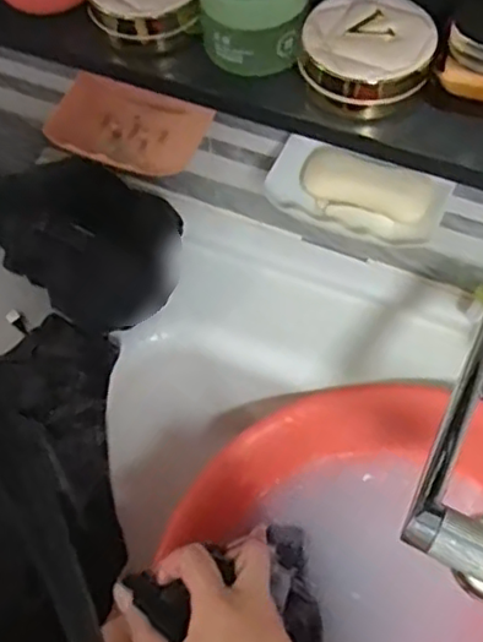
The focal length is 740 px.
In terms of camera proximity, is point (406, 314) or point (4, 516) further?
point (406, 314)

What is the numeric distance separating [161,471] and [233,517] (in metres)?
0.108

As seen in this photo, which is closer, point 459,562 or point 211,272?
point 459,562

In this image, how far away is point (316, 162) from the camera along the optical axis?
0.572 m

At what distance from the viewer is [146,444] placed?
0.735m

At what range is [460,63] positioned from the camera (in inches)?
15.40

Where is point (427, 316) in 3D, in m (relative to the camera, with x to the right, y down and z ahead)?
(0.168, -0.004, 0.667)

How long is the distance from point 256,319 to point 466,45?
398 mm

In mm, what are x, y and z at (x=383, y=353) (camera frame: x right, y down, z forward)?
(130, 30, 677)

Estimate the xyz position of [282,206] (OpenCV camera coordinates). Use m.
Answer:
(0.031, -0.086, 0.551)

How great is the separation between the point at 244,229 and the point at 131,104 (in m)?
0.169

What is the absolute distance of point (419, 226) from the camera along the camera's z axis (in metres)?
0.527

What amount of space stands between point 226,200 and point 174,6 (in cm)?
29.1

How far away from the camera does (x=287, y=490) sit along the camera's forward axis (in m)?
0.673

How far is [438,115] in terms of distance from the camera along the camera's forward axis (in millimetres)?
419

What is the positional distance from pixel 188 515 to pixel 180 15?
414mm

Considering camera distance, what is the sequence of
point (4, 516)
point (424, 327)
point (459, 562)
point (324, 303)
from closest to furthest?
point (459, 562), point (4, 516), point (424, 327), point (324, 303)

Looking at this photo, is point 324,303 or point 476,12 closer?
point 476,12

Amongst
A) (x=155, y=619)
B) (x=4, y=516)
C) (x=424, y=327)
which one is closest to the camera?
(x=155, y=619)

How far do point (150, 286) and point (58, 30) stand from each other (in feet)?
0.908

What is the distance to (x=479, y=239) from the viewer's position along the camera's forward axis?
607 mm

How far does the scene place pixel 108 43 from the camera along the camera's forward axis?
462 mm

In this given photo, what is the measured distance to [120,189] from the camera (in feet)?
2.257
